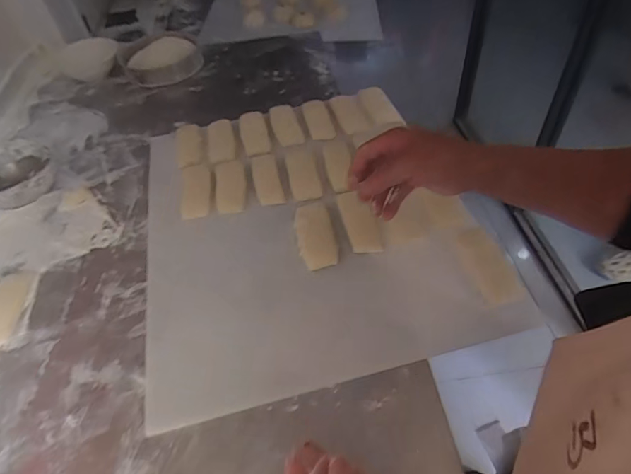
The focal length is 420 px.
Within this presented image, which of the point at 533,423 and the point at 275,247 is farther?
the point at 275,247

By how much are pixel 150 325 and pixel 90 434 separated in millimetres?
140

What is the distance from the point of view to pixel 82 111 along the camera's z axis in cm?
93.6

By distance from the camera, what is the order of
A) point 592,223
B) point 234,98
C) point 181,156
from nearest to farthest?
point 592,223, point 181,156, point 234,98

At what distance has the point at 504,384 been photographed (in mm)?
501

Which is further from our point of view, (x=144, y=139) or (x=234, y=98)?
(x=234, y=98)

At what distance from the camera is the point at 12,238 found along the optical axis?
2.338 feet

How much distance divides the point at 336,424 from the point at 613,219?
36.2 centimetres

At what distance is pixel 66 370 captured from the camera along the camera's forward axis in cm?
54.0

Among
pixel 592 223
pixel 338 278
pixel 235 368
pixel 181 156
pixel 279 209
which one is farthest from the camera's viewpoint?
pixel 181 156

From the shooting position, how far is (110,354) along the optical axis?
55.1 centimetres

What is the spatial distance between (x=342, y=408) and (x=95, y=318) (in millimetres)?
365

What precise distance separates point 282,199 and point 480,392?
40.1 cm

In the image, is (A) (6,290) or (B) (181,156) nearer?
(A) (6,290)

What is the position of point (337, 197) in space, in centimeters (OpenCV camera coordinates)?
(3.6, -6.5, 69.2)

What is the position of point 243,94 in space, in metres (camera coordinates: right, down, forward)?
(-0.165, -0.325, 0.968)

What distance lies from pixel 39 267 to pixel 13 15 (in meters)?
0.753

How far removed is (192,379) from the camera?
51.7 cm

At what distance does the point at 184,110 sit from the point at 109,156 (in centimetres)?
22.1

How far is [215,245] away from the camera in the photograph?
65.5cm

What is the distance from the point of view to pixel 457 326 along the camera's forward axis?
550 mm

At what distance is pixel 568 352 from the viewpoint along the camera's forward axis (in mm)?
326

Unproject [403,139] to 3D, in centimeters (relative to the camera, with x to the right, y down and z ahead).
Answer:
(9.4, -10.4, 45.5)
